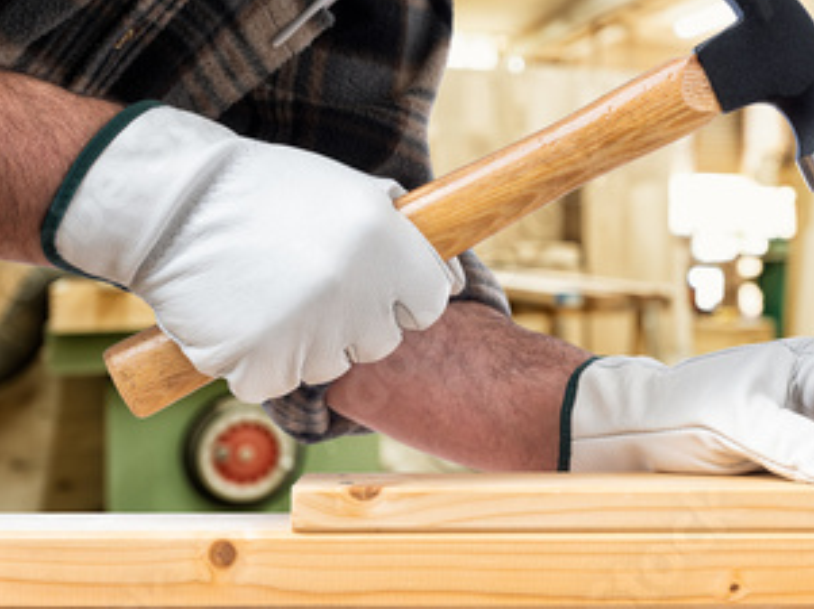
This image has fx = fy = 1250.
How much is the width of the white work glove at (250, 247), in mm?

92 mm

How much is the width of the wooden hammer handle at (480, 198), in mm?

29 mm

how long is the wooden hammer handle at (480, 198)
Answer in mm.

281 mm

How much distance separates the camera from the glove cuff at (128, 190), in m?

0.471 m

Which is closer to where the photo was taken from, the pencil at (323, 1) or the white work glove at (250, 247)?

the white work glove

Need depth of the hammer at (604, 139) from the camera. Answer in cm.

53.1 cm

